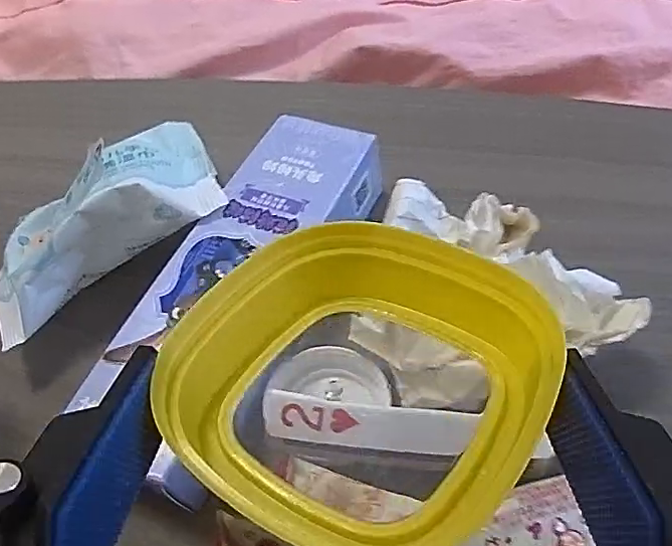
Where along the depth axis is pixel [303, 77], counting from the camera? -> The depth is 465 mm.
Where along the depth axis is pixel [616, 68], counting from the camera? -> The depth is 412 mm.
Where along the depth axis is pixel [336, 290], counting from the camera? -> The depth is 140 mm.
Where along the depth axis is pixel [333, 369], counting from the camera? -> The depth is 199 mm.
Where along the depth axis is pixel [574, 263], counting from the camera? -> The depth is 222 mm.
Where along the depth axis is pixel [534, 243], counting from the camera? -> The depth is 230 mm.
